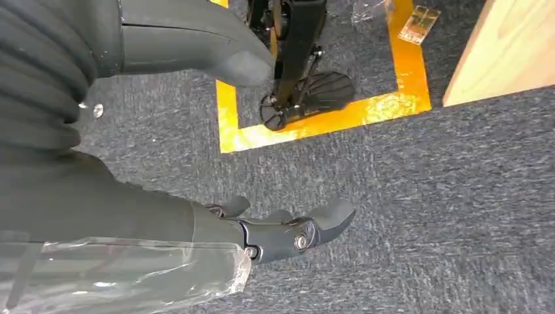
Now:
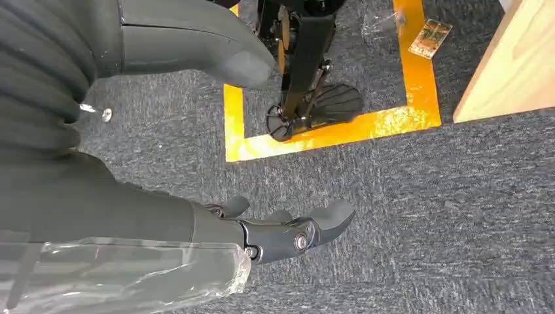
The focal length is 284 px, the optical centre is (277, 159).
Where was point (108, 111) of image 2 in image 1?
[100, 106]
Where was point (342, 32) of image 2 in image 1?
[333, 20]
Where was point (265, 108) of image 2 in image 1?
[258, 98]
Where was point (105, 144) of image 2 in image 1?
[97, 140]
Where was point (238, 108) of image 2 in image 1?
[231, 99]
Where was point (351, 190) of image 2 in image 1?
[345, 176]
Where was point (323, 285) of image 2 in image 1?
[320, 270]
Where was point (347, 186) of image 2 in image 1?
[341, 172]
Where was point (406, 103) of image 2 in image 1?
[396, 89]
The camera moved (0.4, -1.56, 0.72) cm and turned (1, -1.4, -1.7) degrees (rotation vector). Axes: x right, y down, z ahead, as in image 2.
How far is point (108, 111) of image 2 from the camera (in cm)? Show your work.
In image 1: (100, 106)
Lens distortion: small
With the camera's turn undone = (100, 106) rotated by (-1, 1.4, 1.7) degrees = (112, 107)
Parallax in x = 112 - 108 = 4 px, too small to triangulate
Depth: about 102.4 cm
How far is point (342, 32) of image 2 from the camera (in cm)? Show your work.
In image 1: (333, 20)
Lens distortion: small
With the camera's turn undone = (333, 20) rotated by (-1, 1.4, 1.7) degrees = (344, 27)
Parallax in y = 27 - 32 = -5 px, too small to triangulate
Depth: about 72.7 cm
